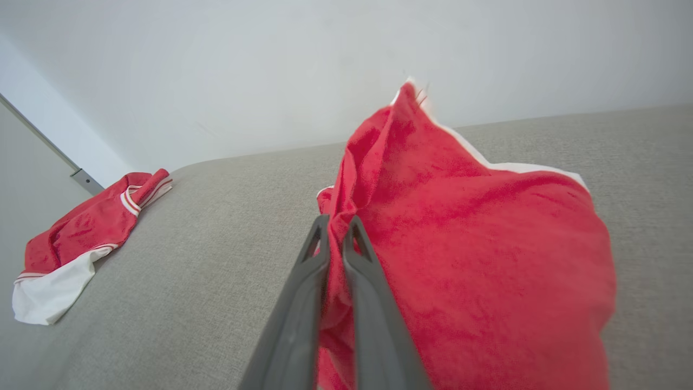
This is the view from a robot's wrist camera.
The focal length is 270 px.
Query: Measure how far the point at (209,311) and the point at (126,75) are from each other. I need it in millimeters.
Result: 789
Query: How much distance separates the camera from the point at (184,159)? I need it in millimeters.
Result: 844
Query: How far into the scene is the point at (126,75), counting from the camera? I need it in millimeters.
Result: 674
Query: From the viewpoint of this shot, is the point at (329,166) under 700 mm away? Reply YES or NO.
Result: YES
